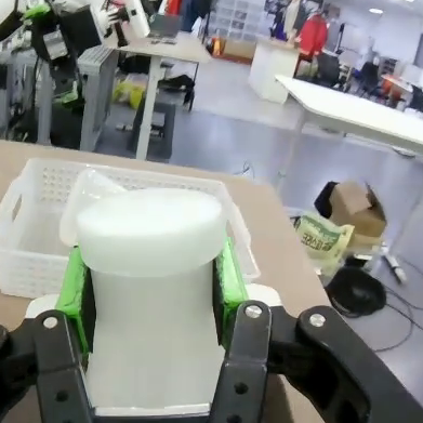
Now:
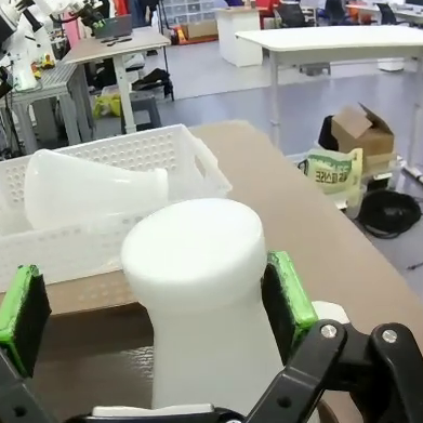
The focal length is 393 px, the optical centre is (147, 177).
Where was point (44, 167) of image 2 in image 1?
[91, 188]
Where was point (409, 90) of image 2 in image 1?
[414, 181]
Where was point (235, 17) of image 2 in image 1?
[275, 51]
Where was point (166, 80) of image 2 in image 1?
[189, 88]
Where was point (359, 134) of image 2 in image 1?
[355, 211]
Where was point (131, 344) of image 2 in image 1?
hidden
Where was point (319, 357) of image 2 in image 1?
on the gripper
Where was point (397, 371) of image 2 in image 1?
on the gripper
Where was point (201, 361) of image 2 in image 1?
out of view
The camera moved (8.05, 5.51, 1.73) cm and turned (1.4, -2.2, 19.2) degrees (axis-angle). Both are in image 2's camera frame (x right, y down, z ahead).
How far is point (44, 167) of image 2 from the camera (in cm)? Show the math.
In image 1: (91, 188)
Lens distortion: small
Corrected for the turn = (91, 188) rotated by (-1.4, 2.2, -19.2) degrees = (114, 213)
Disparity in x = 114 - 44 = 70 px
Pixels from centre = 114 - 147 = -33 px
Depth = (focal length * move right - pixels from centre * move ahead) / disparity = (393 * 8.05 - (-33) * 1.73) / 70 = (3163.65 - (-57.09)) / 70 = 3220.74 / 70 = 46.0 cm
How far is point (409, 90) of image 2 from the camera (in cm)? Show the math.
In image 1: (414, 181)
Lens distortion: too large to triangulate
Depth by eye ≈ 344.4 cm
